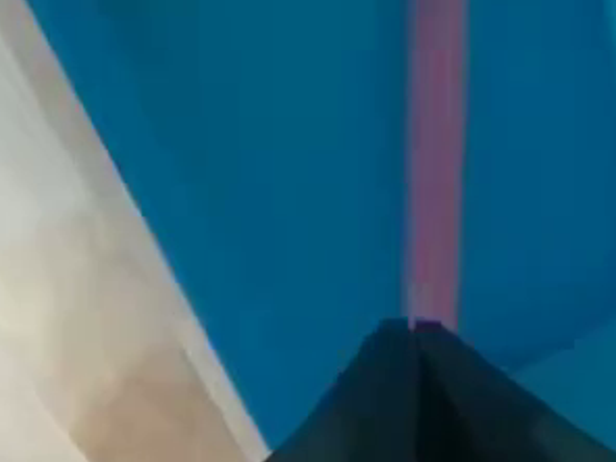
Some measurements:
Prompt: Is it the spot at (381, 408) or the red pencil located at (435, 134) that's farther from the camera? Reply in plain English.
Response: The more distant is the red pencil located at (435, 134).

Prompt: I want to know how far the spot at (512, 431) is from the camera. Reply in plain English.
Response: The depth is 6.9 centimeters.

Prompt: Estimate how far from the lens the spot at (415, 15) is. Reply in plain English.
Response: I'd estimate 21.9 centimeters.

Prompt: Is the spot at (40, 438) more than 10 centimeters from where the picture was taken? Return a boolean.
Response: true

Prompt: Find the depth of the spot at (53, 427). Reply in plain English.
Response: That's 22.8 centimeters.

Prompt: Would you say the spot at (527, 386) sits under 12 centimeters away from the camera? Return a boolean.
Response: false

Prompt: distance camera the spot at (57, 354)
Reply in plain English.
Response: The camera is 22.0 centimeters from the spot at (57, 354).

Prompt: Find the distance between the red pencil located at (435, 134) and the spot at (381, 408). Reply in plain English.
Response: 17.1 centimeters or so.

